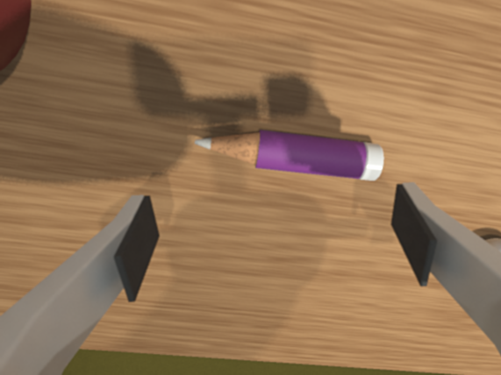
Question: in the cam frame, jaws up or down toward the marker
Use a full sentence.
Answer: In the wrist camera image, pointing straight at the marker requires the gripper to move up.

Question: Is the marker on the left or right of the gripper as seen in the photo? Use a full sentence.
Answer: Measured against the claw, the marker lies right.

Question: Does the surface at (439, 184) appear on the left or right relative to the tool tip? Use a full sentence.
Answer: The surface at (439, 184) is positioned to the gripper's right.

Question: Give the distance from the end effector fingertips to the surface at (234, 177). Round it. Use a full sentence.
Answer: Right now, the surface at (234, 177) is 2 inches from the gripper tips.

Question: How far must you still advance to be level with the marker? Round it. Use a full sentence.
Answer: In the pointing direction, the distance still to close between the jaws and the marker is 1 inch.

Question: Compute the distance along the gripper's forward axis from the finger tips to the surface at (439, 184). Round it. Use a full sentence.
Answer: Measured along the approach axis, the fingertips are short of the surface at (439, 184) by 2 inches.

